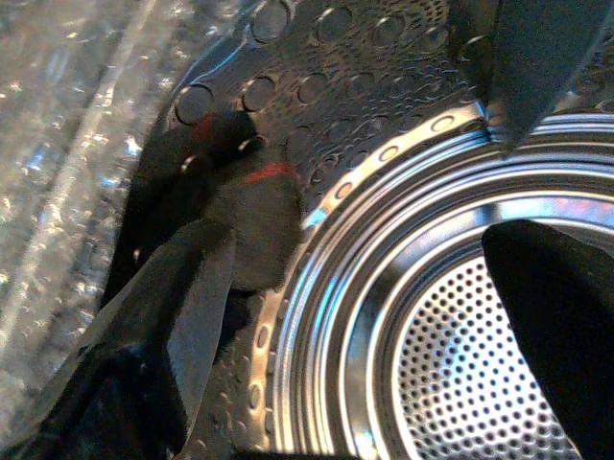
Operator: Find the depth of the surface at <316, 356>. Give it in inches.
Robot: Looks like 18.6 in.
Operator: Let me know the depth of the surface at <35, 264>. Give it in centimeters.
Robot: I'd say 11.2 cm.
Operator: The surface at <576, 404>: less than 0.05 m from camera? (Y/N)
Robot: N.
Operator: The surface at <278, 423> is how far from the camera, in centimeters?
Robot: 44.8 cm from the camera.
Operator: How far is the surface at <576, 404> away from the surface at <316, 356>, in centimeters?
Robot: Somewhere around 42.4 cm.
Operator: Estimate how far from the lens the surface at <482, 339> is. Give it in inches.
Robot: Maybe 18.6 in.
